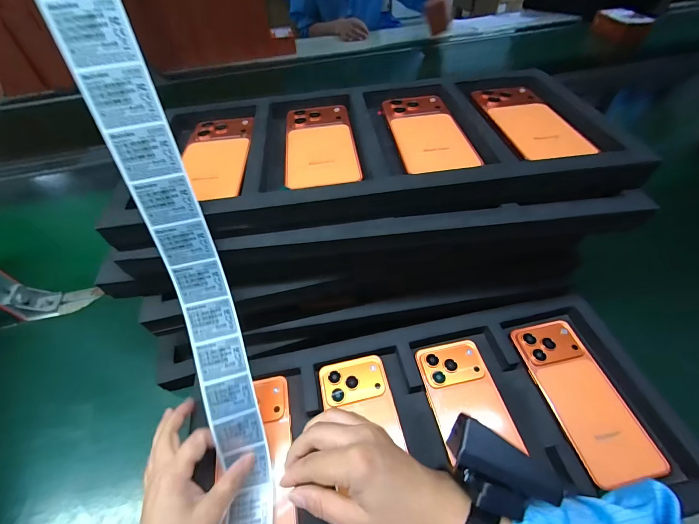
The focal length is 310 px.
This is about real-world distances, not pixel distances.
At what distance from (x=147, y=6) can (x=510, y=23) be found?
134.4 cm

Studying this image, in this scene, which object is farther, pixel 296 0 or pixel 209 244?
pixel 296 0

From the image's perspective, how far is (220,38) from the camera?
1048 mm

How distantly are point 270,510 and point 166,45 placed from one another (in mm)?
1346

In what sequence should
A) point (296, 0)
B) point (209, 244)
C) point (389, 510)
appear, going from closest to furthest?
point (389, 510) → point (209, 244) → point (296, 0)

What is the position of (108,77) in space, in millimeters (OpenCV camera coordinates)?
(-161, -123, 206)

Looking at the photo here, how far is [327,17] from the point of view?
1379 mm

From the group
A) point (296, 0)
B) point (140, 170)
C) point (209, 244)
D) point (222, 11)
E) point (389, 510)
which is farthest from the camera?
point (296, 0)

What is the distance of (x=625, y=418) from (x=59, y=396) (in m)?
0.648

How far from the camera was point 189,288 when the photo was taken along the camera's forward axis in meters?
0.277

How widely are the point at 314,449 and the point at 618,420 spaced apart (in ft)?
1.074

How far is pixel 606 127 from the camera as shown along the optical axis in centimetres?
30.4

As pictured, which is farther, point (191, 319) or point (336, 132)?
point (336, 132)

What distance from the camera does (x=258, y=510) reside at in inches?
11.13

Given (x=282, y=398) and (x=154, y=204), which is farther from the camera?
(x=282, y=398)

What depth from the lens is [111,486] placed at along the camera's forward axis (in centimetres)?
32.1

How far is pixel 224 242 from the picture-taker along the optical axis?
270mm

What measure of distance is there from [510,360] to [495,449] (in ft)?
0.516

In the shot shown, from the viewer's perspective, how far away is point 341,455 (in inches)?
8.62

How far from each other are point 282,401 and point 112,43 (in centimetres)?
34.0

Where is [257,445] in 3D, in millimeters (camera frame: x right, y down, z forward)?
(-89, 177, 298)

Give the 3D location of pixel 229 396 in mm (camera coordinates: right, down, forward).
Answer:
(-112, 125, 287)

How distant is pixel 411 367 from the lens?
1.161 feet
